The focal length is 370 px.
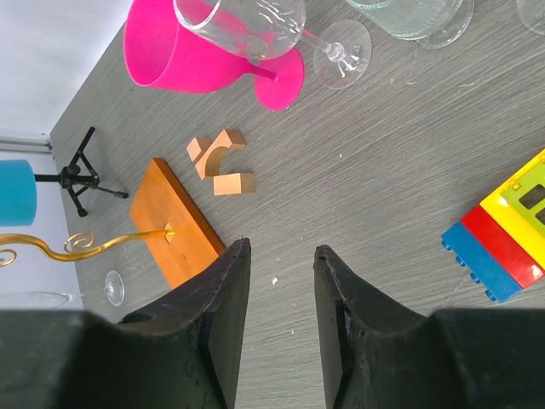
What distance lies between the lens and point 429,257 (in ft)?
1.05

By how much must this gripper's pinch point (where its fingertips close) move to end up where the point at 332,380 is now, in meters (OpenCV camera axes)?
(0.011, 0.025, -0.062)

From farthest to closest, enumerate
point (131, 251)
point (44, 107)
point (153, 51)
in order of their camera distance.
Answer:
1. point (44, 107)
2. point (131, 251)
3. point (153, 51)

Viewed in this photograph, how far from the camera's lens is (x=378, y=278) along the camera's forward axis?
13.92 inches

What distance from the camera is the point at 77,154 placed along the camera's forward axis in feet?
2.35

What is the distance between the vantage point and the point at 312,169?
0.40 metres

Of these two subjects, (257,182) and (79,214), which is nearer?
(257,182)

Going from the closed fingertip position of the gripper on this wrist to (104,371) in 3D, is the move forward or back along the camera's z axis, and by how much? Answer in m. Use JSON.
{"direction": "back", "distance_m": 0.111}

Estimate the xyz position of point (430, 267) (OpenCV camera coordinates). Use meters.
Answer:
(0.140, 0.056, 0.320)

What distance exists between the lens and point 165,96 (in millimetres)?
585

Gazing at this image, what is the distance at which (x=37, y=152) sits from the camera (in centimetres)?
95.2

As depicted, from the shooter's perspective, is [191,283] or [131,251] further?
[131,251]

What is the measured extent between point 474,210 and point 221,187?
0.960ft

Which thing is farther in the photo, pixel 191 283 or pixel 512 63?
pixel 512 63

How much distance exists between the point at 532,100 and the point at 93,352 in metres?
0.33

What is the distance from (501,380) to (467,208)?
0.996ft

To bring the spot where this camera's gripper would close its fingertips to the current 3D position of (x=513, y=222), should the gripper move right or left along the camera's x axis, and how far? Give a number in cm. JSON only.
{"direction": "right", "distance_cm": 16.6}

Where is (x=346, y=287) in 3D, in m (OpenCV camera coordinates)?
(0.019, 0.021, 0.093)

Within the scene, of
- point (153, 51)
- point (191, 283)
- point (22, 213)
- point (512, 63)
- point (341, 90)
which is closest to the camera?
point (191, 283)

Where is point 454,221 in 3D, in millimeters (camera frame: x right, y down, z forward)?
(154, 14, 305)

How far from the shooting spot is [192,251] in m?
0.52

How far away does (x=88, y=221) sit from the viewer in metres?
0.80

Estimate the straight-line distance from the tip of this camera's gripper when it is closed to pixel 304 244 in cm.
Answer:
26.7

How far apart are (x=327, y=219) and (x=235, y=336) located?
29.4cm

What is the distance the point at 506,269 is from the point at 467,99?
0.14 m

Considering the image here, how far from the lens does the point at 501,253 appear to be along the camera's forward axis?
0.26 m

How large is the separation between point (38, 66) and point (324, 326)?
0.84 meters
